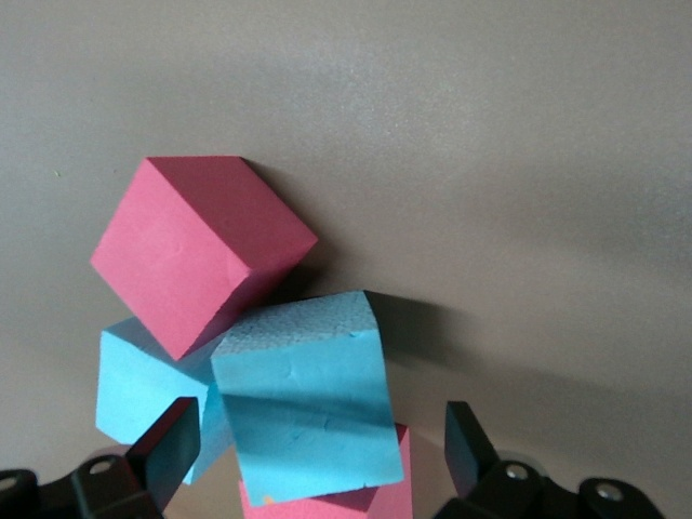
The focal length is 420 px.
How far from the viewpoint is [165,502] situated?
4.94 inches

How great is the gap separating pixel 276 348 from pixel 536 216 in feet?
0.37

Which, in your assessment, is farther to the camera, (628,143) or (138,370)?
(138,370)

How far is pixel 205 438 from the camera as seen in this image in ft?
0.62

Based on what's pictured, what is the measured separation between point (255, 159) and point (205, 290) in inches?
3.05

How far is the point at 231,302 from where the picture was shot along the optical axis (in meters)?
0.17

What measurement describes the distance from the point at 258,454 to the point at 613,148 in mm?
170

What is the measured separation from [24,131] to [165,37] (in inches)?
5.02

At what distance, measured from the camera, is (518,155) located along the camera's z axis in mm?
163

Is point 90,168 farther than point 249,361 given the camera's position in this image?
Yes

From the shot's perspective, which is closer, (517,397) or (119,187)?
(517,397)

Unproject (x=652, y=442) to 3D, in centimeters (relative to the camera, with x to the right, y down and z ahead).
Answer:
(12.4, 7.3, 17.0)

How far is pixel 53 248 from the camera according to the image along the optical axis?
0.28 metres

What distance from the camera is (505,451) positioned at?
7.65 inches

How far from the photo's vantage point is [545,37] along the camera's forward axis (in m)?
0.15

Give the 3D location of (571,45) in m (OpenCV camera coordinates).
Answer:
(0.079, -0.078, 0.148)

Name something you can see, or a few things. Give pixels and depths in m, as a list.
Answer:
- red block (378, 502): 0.170 m
- tilted light blue block (308, 396): 0.148 m

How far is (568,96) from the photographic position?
152 millimetres
